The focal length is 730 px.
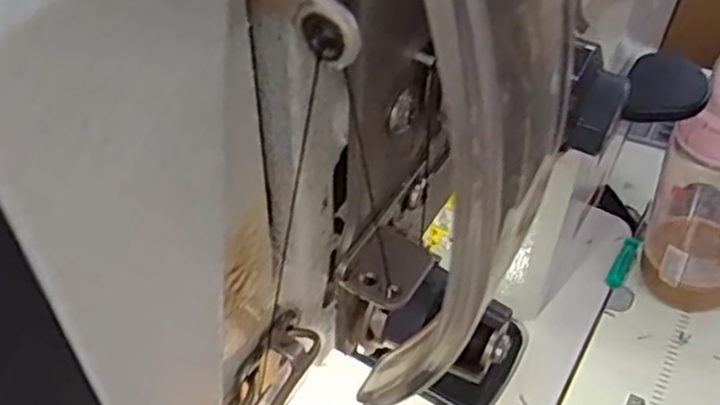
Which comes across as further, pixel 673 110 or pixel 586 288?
pixel 586 288

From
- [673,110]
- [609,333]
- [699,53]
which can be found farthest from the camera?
[699,53]

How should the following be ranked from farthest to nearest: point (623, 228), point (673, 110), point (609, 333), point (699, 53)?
1. point (699, 53)
2. point (623, 228)
3. point (609, 333)
4. point (673, 110)

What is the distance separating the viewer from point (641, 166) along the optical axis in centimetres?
61.0

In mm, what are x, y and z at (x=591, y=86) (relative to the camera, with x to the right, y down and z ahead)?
(40, -20, 126)

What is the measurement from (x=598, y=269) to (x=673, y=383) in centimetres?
10.1

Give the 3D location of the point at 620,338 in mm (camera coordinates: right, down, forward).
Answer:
(182, 95, 508)

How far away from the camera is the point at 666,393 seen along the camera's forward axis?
477mm

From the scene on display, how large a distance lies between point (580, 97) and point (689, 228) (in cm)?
45.7

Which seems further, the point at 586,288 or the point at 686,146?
the point at 586,288

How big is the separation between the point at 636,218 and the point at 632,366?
145 millimetres

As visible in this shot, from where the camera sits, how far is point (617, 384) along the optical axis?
0.48 m

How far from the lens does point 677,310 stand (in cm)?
52.4

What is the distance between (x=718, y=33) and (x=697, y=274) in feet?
2.83

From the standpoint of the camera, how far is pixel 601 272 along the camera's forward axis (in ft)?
1.80

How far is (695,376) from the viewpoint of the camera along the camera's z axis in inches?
19.07

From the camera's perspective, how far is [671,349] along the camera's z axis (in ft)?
1.65

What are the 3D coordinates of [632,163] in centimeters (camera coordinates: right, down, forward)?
(23.0, -3.3, 61.1)

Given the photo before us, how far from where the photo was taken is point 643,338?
507 millimetres

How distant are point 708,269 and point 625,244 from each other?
84 millimetres

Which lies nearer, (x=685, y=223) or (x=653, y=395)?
(x=653, y=395)

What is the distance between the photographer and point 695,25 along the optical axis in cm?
119.0
